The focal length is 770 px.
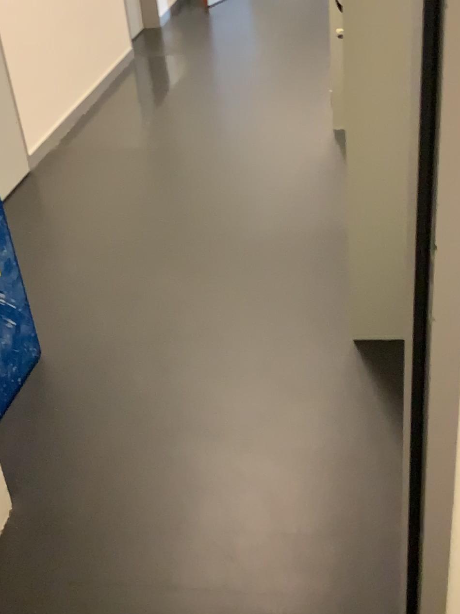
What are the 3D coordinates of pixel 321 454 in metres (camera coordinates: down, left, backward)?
(0.39, -0.24, -2.07)

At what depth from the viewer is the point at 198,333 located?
2.61 m

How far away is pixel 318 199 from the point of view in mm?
3454

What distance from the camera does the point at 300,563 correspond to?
5.79 ft

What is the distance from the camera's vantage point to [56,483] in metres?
2.06

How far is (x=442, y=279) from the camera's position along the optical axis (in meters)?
0.84

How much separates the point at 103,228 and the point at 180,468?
5.20 feet

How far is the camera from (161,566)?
1.79m

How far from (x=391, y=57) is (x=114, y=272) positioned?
144cm

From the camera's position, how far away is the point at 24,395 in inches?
94.9

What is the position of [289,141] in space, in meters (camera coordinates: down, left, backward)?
(-0.89, -0.32, -4.10)

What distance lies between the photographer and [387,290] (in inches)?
95.7

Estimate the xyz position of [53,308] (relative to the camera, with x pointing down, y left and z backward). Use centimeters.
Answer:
(1, 65, -284)

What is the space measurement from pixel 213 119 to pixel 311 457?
9.58ft

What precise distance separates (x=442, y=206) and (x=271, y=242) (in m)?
2.34

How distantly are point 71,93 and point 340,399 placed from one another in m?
3.31

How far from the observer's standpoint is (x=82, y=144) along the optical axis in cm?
441

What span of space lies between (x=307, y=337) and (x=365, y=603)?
1.03 metres
